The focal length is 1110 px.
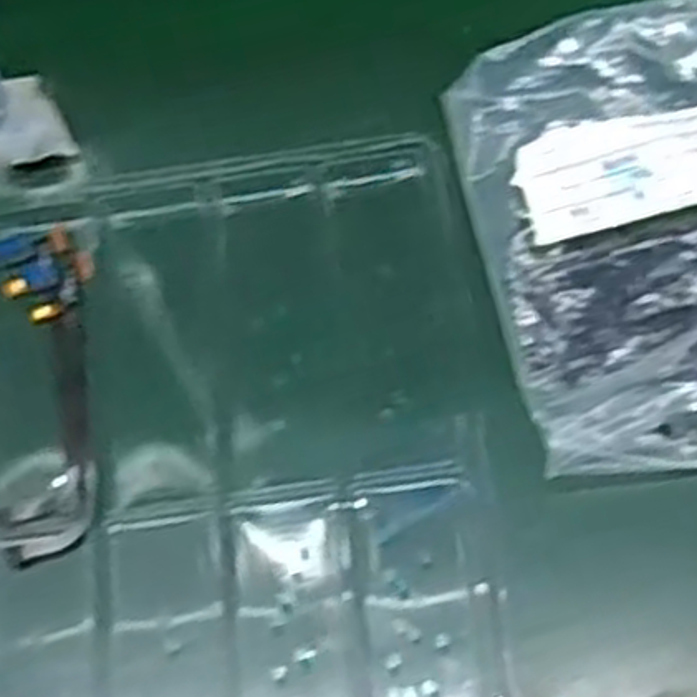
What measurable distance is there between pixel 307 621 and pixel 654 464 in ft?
0.411

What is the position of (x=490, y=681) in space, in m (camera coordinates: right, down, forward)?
(0.045, 0.106, 0.346)

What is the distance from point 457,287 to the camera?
405 millimetres

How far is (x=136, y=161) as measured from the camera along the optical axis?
1.785 ft

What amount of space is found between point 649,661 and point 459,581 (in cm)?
6.7

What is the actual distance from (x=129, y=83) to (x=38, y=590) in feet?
0.815

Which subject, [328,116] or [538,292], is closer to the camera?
[538,292]

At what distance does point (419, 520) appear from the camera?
37.1cm

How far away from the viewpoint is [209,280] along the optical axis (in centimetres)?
42.8

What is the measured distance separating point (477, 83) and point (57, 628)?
24.1 centimetres

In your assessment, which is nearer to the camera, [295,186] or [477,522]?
[477,522]

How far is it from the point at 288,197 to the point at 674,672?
22.8 centimetres

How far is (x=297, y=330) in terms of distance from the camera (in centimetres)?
41.3

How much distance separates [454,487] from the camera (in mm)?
374

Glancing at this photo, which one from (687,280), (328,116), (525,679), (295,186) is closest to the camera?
(525,679)

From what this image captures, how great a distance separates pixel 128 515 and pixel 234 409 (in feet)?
0.165

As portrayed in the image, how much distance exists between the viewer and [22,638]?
0.375m

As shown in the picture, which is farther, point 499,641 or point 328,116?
point 328,116

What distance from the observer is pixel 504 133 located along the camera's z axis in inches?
16.12

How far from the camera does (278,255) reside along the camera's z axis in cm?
42.9

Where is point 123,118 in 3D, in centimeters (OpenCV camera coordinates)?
(-9.8, -10.1, 53.8)

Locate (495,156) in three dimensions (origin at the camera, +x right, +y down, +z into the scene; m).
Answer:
(0.054, -0.069, 0.410)

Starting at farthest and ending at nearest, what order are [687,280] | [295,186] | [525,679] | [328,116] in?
1. [328,116]
2. [295,186]
3. [687,280]
4. [525,679]
